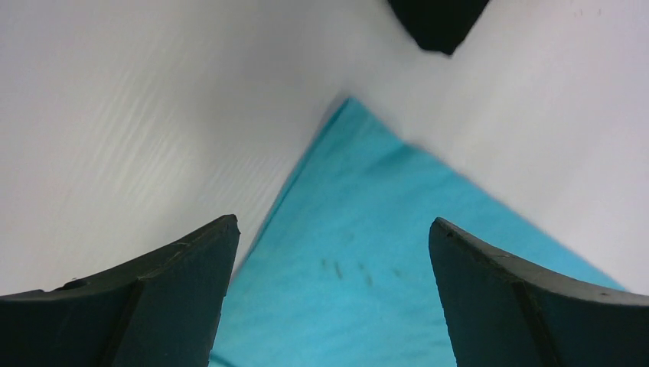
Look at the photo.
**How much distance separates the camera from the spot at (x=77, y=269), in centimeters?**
About 20.6cm

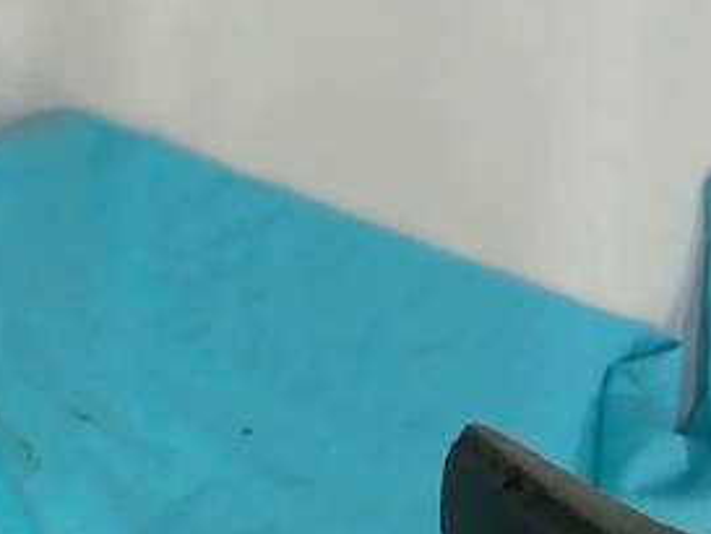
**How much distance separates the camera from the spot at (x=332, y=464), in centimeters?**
About 35.9cm

